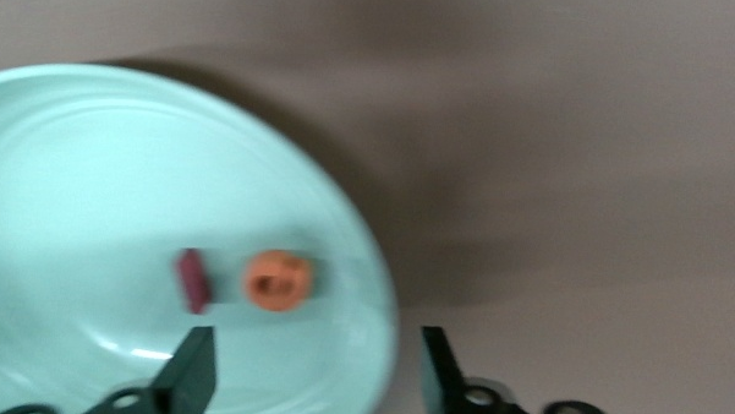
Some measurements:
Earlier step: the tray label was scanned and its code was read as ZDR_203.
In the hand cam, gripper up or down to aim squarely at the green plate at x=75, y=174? up
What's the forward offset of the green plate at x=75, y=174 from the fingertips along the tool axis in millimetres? 15 millimeters
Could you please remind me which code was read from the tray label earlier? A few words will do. The code was ZDR_203.
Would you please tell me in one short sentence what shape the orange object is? The orange object is round.
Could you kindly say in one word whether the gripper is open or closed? Open
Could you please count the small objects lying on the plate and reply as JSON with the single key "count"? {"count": 2}
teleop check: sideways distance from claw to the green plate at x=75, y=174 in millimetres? left 91 millimeters
